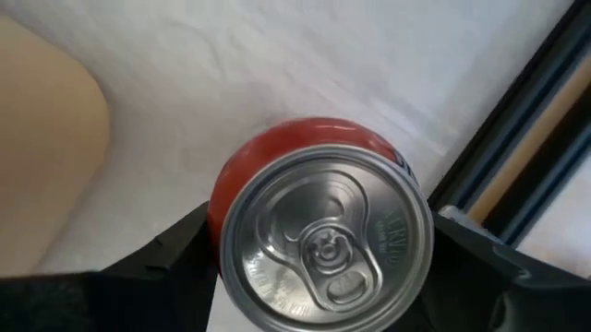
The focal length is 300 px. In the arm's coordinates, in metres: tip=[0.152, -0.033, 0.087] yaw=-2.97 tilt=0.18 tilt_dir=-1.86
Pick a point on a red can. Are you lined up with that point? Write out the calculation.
Red can: pixel (322, 244)
Spot straight below the gripper: (324, 218)
Offset right in the image ≈ -0.005 m
Offset up in the image ≈ 0.004 m
Image right, in the arm's axes = (cos(yaw), sin(yaw)) = (cos(-2.97), sin(-2.97)) = (-0.985, -0.171)
Image up, in the arm's axes = (-sin(yaw), cos(yaw)) = (0.171, -0.985)
Move = offset right × image right + offset up × image up = -0.005 × (-0.985, -0.171) + 0.004 × (0.171, -0.985) = (0.006, -0.003) m
New position = tip + move = (0.152, -0.033) + (0.006, -0.003) = (0.158, -0.036) m
Length of the move = √(0.006² + (-0.003)²) = 0.007 m
Lined up (within 0.02 m)? 0.007 < 0.02, so yes
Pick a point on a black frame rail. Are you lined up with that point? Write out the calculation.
Black frame rail: pixel (517, 138)
Spot straight below the gripper: (324, 218)
Offset right in the image ≈ 0.164 m
Offset up in the image ≈ 0.019 m
Image right, in the arm's axes = (cos(yaw), sin(yaw)) = (cos(-2.97), sin(-2.97)) = (-0.985, -0.171)
Image up, in the arm's axes = (-sin(yaw), cos(yaw)) = (0.171, -0.985)
Move = offset right × image right + offset up × image up = 0.164 × (-0.985, -0.171) + 0.019 × (0.171, -0.985) = (-0.158, -0.047) m
New position = tip + move = (0.152, -0.033) + (-0.158, -0.047) = (-0.006, -0.080) m
Length of the move = √((-0.158)² + (-0.047)²) = 0.165 m
Lined up (within 0.02 m)? 0.165 ≥ 0.02, so no
